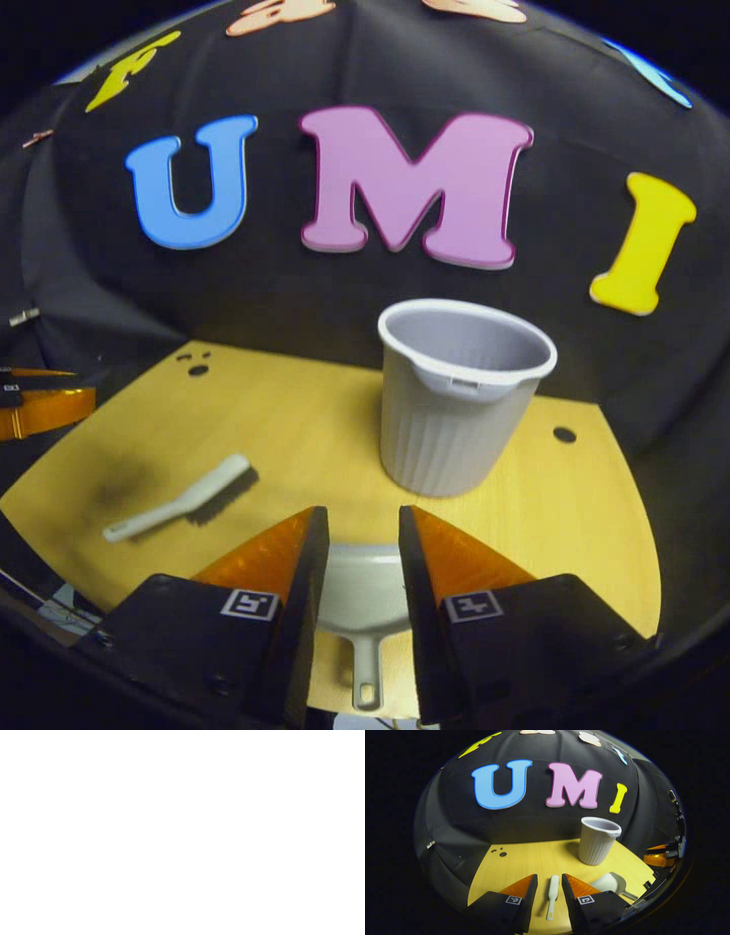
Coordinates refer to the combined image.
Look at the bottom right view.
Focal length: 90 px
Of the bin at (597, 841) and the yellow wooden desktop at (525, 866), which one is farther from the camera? The yellow wooden desktop is further away.
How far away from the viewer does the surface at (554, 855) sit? 52.6 cm from the camera.
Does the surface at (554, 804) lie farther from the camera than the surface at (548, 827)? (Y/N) N
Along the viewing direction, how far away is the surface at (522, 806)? The surface at (522, 806) sits about 43.6 cm away.
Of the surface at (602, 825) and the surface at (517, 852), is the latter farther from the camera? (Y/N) Y
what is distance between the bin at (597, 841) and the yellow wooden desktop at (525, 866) roughly 37.8 cm
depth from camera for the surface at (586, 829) I'd estimate 37.4 cm.
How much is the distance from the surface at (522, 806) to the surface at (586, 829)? Looks like 33.3 cm.
